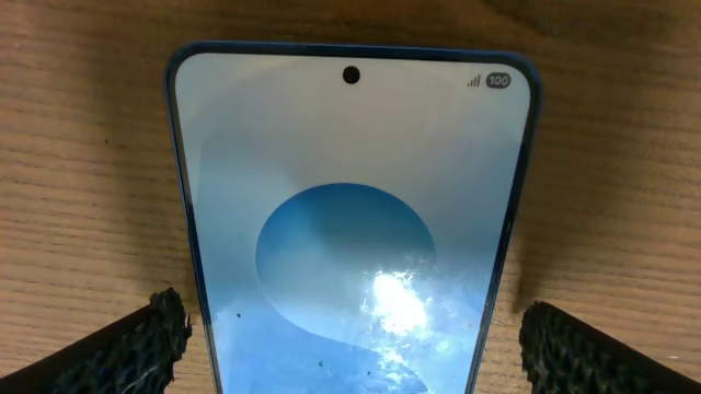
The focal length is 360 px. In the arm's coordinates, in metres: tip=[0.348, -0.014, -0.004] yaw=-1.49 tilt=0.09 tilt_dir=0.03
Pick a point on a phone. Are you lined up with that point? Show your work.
Phone: pixel (354, 146)
Where the gripper would land: (350, 323)
Gap right in the picture ≈ 0.001 m
Gap up in the picture ≈ 0.049 m
Picture right, in the arm's axes = (cos(yaw), sin(yaw)) = (cos(-1.49), sin(-1.49)) = (0.081, -0.997)
Picture up, in the arm's axes = (-sin(yaw), cos(yaw)) = (0.997, 0.081)
Move = gap right * picture right + gap up * picture up = 0.001 * (0.081, -0.997) + 0.049 * (0.997, 0.081) = (0.049, 0.003) m
Goal = tip + move = (0.348, -0.014) + (0.049, 0.003) = (0.397, -0.011) m
Length of the move = sqrt(0.049^2 + 0.003^2) = 0.049 m
Lined up (within 0.02 m)? 0.049 >= 0.02, so no
